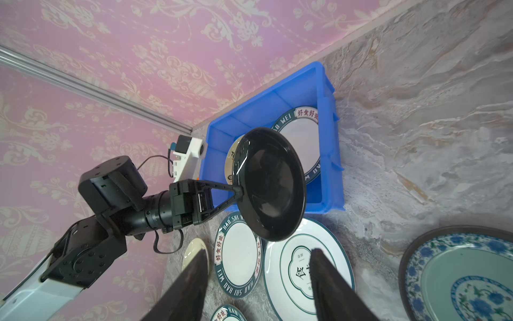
Query: Is the blue-patterned plate at pixel (457, 263)'s pixel x-coordinate less than half the image width?
(a) yes
(b) no
Result: b
Query: Which image direction, right or left, takes a centred tool toward the blue-patterned plate at pixel (457, 263)?
(a) left
(b) right
Result: b
